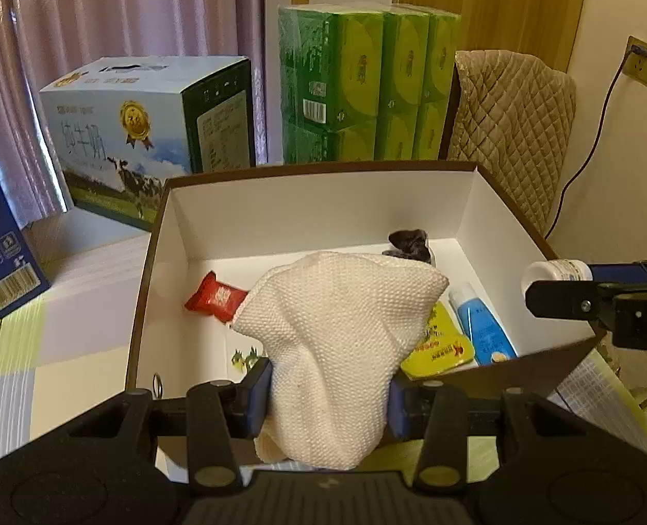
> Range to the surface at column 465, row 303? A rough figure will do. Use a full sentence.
From the look of it, the surface at column 465, row 303 is 0.37 m from the camera.
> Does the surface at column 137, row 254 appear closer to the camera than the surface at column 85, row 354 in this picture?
no
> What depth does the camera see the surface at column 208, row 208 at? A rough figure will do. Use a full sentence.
The surface at column 208, row 208 has a depth from the camera of 0.38 m.
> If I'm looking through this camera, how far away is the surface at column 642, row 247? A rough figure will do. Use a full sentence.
The surface at column 642, row 247 lies at roughly 0.63 m from the camera.
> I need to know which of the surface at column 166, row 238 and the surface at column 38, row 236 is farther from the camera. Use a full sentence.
Of the pair the surface at column 166, row 238 and the surface at column 38, row 236, the one farther out is the surface at column 38, row 236.
